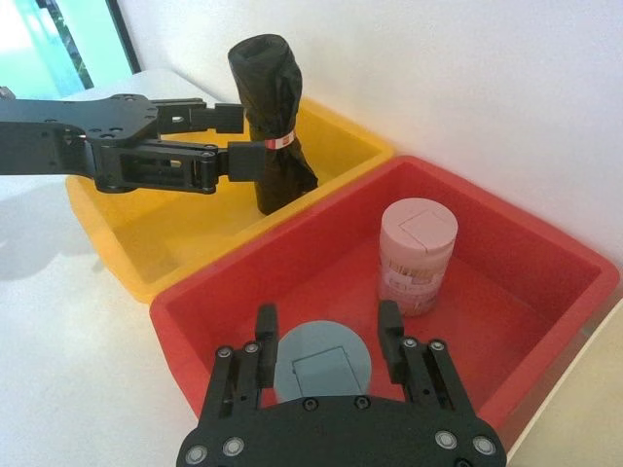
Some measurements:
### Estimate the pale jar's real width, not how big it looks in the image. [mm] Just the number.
46

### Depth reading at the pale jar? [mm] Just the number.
240

